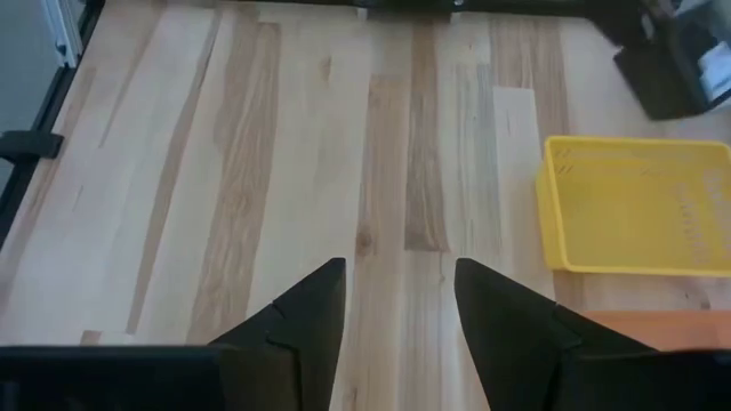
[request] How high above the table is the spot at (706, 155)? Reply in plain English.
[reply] It's 0.048 m up.
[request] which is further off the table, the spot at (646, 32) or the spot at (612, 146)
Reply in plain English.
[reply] The spot at (646, 32) is higher.
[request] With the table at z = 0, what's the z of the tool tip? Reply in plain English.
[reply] I'd estimate 0.216 m.
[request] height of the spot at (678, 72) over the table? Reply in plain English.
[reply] It's 0.198 m up.
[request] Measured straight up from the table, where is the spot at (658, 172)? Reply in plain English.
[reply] It's 0.023 m up.
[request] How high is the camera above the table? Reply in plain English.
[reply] It's 0.325 m up.
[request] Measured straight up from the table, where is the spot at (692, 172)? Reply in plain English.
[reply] It's 0.030 m up.
